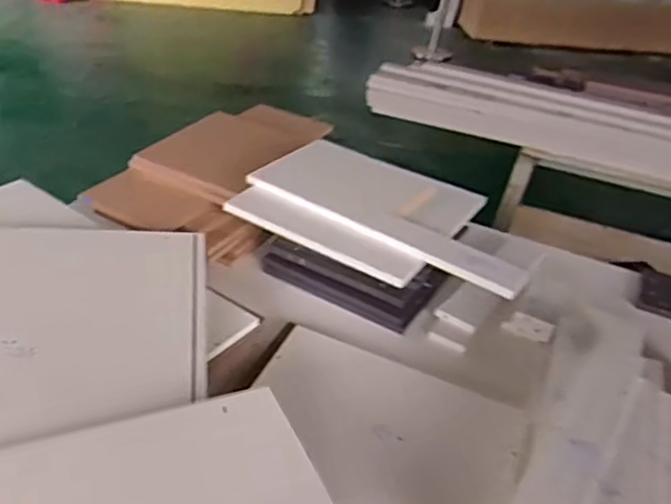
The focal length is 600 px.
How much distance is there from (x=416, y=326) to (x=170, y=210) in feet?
2.290

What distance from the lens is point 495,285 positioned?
4.400 feet

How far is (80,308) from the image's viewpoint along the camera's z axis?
104.7cm

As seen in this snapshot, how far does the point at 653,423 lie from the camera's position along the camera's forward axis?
3.858 feet

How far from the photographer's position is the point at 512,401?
1.460 meters

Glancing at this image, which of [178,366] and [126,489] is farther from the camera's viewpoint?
[178,366]

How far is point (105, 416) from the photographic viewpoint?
0.884 meters

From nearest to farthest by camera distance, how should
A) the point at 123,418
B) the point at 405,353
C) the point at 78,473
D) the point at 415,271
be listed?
the point at 78,473
the point at 123,418
the point at 415,271
the point at 405,353

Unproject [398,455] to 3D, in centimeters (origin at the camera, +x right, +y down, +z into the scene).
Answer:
(10.9, 36.7, 109.2)

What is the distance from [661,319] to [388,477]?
0.951m

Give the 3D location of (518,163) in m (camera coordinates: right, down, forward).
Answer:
(0.688, -0.328, 2.679)

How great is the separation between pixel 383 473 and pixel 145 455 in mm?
439

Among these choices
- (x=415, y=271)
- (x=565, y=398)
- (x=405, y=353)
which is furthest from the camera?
(x=405, y=353)

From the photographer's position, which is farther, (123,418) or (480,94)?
(480,94)

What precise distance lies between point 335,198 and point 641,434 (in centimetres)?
80.5

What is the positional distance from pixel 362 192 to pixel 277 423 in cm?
77.3

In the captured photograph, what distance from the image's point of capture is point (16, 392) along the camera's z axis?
2.870 feet

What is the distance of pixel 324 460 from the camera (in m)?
1.044

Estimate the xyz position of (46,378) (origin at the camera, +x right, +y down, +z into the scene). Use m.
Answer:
(-0.478, 0.208, 0.910)

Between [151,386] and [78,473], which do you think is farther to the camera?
[151,386]

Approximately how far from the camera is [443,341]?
4.844ft

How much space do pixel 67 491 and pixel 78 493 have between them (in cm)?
1.5

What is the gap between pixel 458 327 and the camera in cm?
148.7
